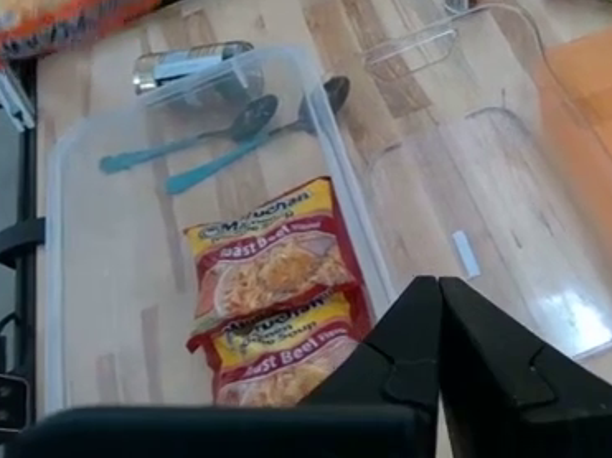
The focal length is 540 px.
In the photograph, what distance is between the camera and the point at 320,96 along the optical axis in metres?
0.333

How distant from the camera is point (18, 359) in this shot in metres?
0.503

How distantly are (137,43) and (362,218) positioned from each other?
1.552ft

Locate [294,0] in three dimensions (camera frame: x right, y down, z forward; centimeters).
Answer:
(-1.2, -25.9, 60.5)

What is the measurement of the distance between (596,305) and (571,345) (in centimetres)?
3.5

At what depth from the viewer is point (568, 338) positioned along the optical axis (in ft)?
1.186

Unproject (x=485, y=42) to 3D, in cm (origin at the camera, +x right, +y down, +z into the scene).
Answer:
(17.4, -18.2, 49.5)

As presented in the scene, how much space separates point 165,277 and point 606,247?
37.0 cm

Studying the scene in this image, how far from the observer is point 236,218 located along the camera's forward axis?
0.501 metres

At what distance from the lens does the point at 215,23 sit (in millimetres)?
627

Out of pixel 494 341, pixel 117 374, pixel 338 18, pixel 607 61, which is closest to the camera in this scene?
pixel 494 341

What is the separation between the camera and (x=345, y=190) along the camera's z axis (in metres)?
0.303

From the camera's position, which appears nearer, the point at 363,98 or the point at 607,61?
the point at 607,61

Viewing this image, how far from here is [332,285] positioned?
39.5 centimetres

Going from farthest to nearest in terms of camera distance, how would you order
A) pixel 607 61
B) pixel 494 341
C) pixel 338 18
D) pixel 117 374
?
pixel 338 18, pixel 117 374, pixel 607 61, pixel 494 341

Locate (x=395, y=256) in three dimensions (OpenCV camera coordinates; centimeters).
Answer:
(7.3, 2.2, 43.3)

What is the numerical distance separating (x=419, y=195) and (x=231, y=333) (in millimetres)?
187

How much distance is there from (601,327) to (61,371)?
0.340 meters

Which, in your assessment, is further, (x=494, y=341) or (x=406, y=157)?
(x=406, y=157)

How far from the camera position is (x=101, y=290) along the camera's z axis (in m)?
0.518

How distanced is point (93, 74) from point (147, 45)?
0.070m

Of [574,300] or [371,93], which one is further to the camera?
[371,93]

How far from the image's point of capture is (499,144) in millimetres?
444
